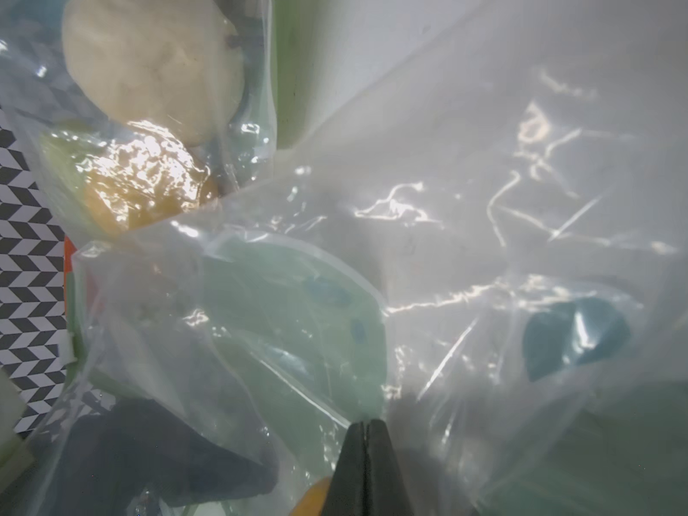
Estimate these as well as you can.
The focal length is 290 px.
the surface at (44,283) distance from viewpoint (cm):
46.2
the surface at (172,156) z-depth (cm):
15.0
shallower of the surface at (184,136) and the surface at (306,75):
surface at (306,75)
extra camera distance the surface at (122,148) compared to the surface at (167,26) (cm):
2.9
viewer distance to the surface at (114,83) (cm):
12.6
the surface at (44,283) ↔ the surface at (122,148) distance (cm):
49.2
